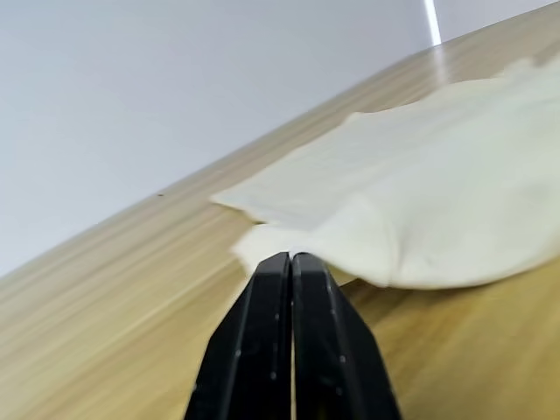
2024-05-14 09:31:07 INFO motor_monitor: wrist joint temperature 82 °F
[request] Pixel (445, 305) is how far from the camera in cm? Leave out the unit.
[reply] 13.0
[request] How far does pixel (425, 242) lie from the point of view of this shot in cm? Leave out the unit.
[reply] 13.7
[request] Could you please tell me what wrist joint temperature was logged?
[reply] The logged wrist joint temperature was 82 °F.
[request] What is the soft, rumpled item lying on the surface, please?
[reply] A piece of cloth
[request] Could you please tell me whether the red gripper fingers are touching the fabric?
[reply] The gripper fingers are actually black, not red, and their tips appear to be at the edge of the fabric.
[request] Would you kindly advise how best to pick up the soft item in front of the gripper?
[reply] Pinch a raised fold or edge gently between the fingers and lift slowly so it doesn't slip or snag.
